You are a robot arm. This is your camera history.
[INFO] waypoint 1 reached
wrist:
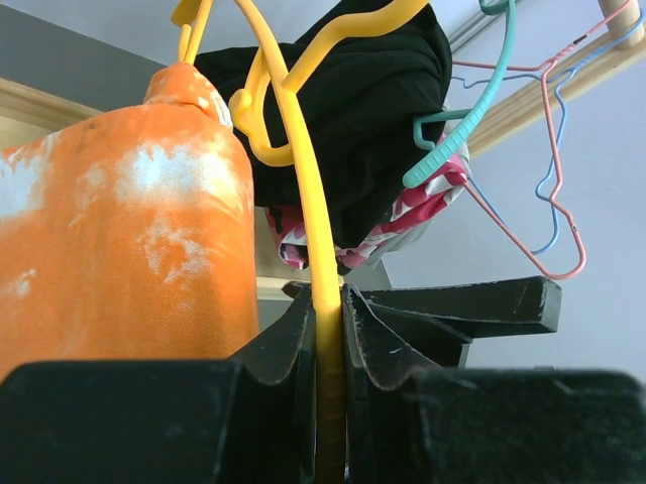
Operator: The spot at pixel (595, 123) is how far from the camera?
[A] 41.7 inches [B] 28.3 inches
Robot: B
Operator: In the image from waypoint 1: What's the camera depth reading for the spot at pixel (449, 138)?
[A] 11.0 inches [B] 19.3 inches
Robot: A
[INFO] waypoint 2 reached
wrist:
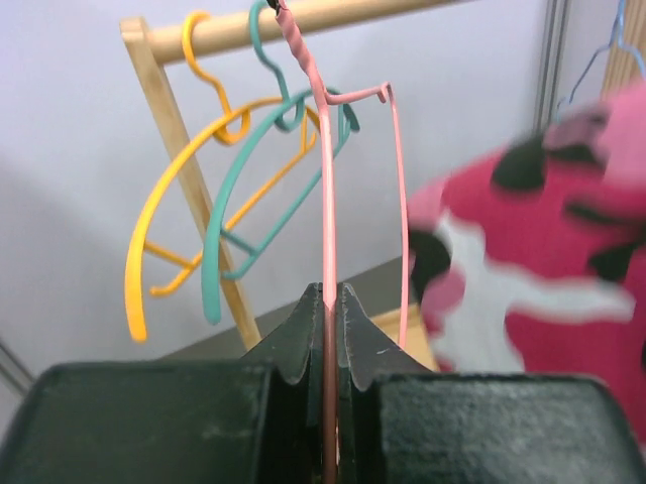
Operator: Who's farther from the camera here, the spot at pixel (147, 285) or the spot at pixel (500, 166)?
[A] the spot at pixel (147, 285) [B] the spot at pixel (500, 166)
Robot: A
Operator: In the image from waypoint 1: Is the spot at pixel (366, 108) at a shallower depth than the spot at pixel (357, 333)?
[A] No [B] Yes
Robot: A
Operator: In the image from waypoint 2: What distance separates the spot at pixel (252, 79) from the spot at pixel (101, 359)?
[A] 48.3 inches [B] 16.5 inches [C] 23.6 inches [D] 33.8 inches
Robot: C
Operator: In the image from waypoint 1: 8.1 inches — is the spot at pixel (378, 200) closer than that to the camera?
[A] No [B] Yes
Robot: A
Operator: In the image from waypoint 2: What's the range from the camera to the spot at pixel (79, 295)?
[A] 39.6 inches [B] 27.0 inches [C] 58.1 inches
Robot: B
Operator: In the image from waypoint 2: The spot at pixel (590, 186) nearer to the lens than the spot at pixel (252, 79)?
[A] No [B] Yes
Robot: B
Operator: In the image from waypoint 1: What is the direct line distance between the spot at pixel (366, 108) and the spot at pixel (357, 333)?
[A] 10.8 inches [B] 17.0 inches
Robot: A
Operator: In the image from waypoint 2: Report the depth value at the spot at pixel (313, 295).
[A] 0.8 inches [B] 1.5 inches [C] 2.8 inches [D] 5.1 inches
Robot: D
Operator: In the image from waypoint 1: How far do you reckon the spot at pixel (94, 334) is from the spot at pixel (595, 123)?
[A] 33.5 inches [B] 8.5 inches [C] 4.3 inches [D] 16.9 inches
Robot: A
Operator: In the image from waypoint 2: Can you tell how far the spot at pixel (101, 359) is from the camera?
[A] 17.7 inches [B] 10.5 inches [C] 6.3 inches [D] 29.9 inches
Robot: D
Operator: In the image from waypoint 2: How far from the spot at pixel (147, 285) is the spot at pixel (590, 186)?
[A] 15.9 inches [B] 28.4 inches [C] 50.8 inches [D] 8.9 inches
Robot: B
